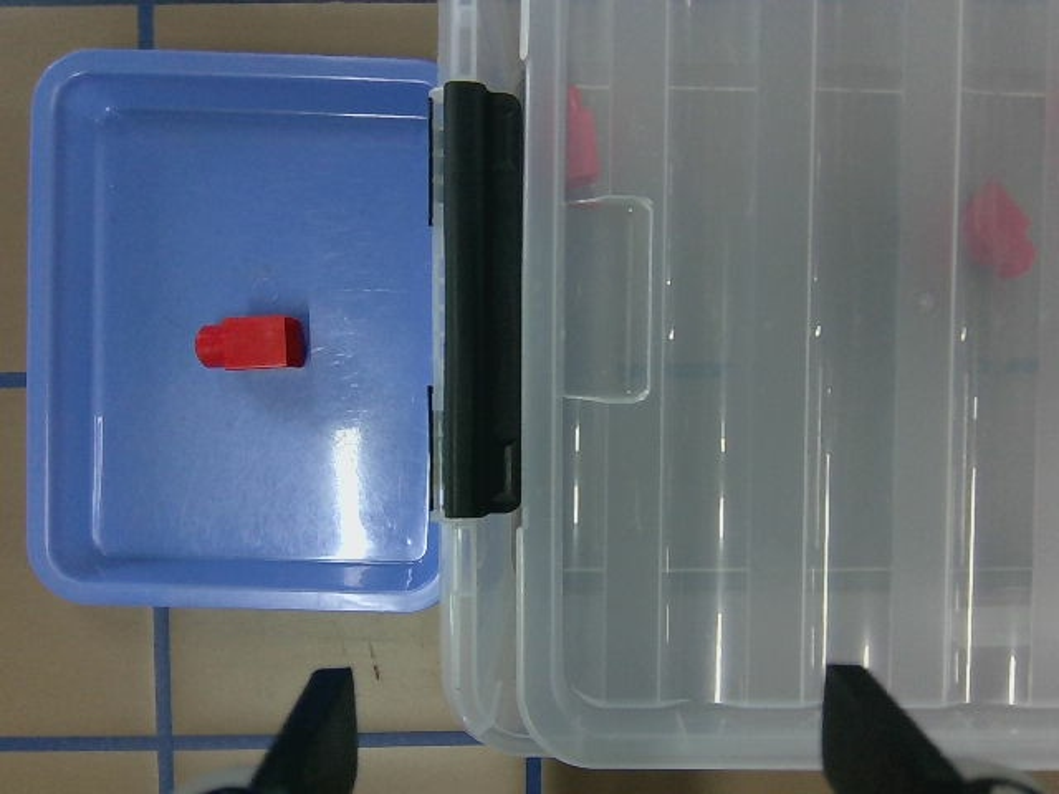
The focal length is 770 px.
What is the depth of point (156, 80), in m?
0.464
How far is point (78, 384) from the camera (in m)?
0.474
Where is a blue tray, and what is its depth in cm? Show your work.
Location: (207, 189)
Edge pixels: (233, 55), (233, 606)
Size in pixels = 606 - 55 = 551 px
Real size ~ 33.5 cm
Distance = focal length * real size / size in pixels = 770 * 33.5 / 551 = 46.8 cm
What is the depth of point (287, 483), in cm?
48.6
